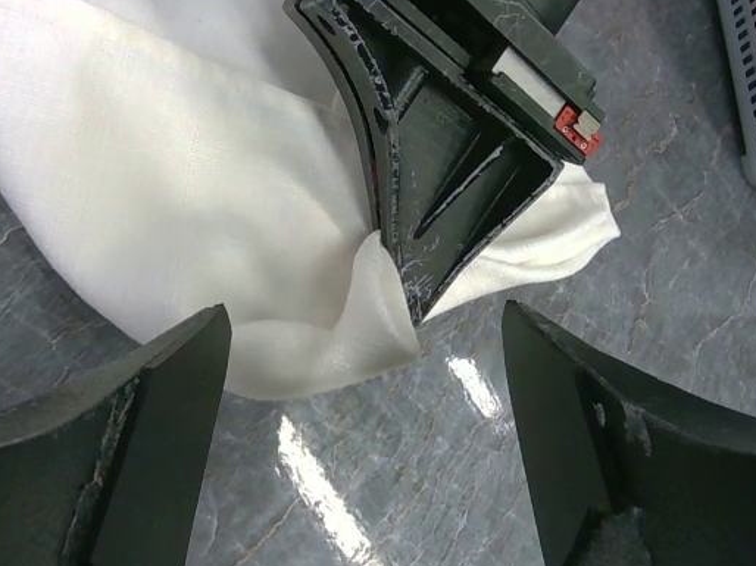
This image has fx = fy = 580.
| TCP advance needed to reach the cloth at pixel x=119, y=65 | 9.1 cm |
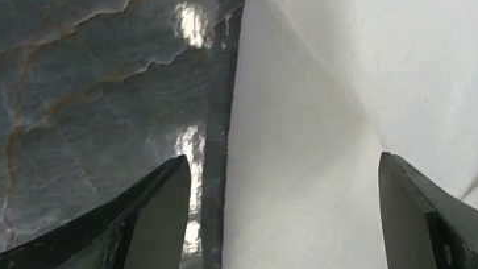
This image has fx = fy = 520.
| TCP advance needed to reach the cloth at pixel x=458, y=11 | 8.8 cm |
